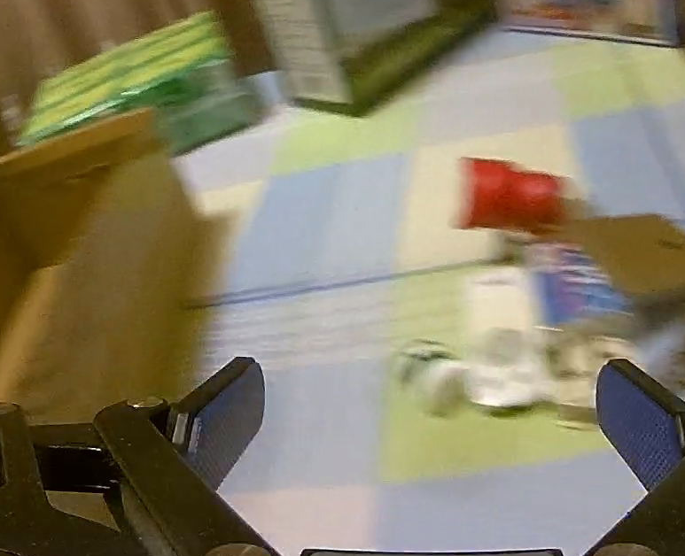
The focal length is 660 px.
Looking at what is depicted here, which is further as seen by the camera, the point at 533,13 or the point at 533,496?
the point at 533,13

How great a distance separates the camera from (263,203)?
61.8cm

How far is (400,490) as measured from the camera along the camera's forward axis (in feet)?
1.136

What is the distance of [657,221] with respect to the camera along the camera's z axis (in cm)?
41.9

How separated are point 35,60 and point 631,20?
1714 millimetres

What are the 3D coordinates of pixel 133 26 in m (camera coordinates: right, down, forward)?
(-0.601, -0.680, 1.690)

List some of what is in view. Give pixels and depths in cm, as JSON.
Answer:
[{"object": "checked tablecloth", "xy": [344, 218], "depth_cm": 56.1}]

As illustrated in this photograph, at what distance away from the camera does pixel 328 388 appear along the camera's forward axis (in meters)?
0.422

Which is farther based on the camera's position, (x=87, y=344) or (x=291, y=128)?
(x=291, y=128)

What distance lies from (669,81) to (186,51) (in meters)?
0.541

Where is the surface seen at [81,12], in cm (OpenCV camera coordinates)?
(-76.1, -72.2, 167.0)

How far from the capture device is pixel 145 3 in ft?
5.414

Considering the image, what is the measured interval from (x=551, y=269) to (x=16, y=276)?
1.677 feet

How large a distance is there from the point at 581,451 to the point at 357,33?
48.4 centimetres

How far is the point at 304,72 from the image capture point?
0.707 metres

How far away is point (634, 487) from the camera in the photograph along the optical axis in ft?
0.976

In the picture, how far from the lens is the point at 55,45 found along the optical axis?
172.9cm

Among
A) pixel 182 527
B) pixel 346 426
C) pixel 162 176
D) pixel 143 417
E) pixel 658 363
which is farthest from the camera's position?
pixel 162 176
